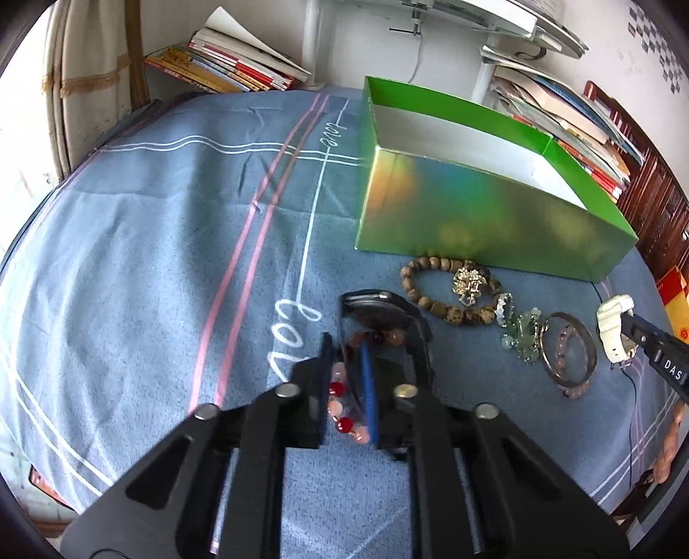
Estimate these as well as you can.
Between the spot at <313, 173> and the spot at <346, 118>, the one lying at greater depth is the spot at <346, 118>.
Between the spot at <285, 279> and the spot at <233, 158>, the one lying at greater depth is the spot at <233, 158>.
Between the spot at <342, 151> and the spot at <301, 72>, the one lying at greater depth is the spot at <301, 72>.
